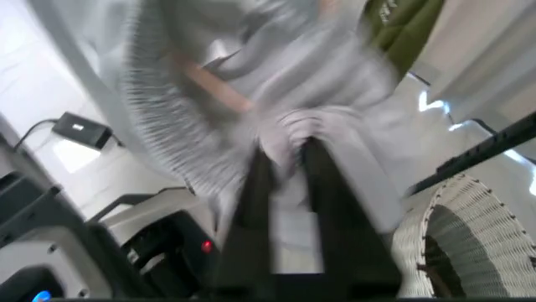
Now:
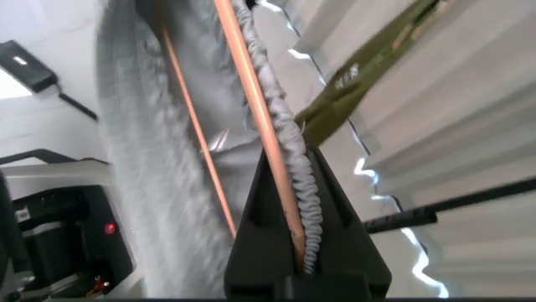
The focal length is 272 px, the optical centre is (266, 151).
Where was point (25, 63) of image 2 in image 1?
[82, 127]
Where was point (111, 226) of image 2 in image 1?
[207, 243]
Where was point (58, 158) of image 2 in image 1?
[139, 198]
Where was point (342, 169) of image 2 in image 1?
[405, 112]
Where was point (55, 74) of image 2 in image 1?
[108, 126]
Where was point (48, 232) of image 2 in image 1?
[157, 265]
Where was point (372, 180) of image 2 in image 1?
[442, 111]
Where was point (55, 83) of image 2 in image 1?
[111, 134]
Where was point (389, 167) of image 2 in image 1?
[458, 89]
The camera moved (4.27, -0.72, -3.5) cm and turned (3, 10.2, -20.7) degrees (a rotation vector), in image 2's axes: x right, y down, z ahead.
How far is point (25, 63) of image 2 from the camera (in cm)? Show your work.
Same point in image 1: (82, 127)
Lens distortion: small
Corrected for the turn = (82, 127) rotated by (-3, -10.2, 20.7) degrees = (27, 57)
Disparity in y = 57 - 63 = -6 px, too small to triangulate
Depth by eye ≈ 102.0 cm
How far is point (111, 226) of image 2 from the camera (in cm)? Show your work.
Same point in image 1: (207, 243)
Lens distortion: small
Corrected for the turn = (207, 243) rotated by (-3, -10.2, 20.7) degrees = (118, 227)
Disparity in x = 118 - 111 = 7 px, too small to triangulate
Depth by eye ≈ 73.3 cm
